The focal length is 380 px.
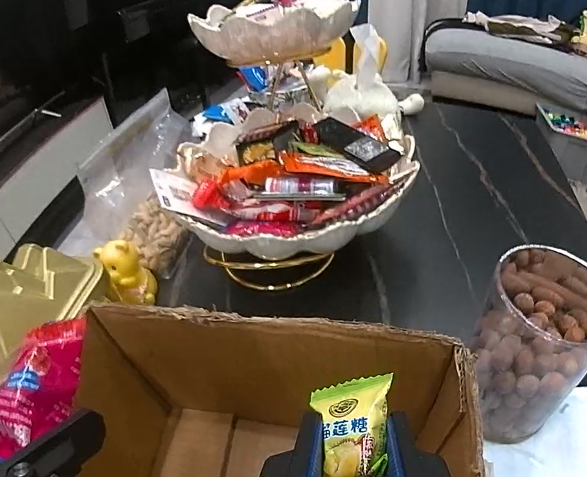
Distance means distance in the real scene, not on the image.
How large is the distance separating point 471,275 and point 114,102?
5.262 feet

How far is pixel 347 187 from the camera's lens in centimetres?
35.2

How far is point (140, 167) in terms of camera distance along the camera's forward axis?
1.512ft

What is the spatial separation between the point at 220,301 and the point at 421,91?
1942mm

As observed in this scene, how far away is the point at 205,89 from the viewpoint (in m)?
1.847

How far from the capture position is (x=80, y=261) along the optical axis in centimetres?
32.8

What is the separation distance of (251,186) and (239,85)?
2.221m

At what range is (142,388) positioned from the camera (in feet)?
0.899

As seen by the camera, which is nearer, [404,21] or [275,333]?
[275,333]

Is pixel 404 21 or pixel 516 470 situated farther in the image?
pixel 404 21

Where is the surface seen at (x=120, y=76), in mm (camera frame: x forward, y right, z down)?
(1473, -779, -748)

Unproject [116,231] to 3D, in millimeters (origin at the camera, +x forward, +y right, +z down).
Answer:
(469, -235, -19)

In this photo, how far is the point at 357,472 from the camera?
0.309 feet

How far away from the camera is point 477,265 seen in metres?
0.415

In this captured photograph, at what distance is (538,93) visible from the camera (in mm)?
1333

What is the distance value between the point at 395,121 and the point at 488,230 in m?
0.189

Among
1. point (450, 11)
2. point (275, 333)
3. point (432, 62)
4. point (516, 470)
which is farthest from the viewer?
point (450, 11)
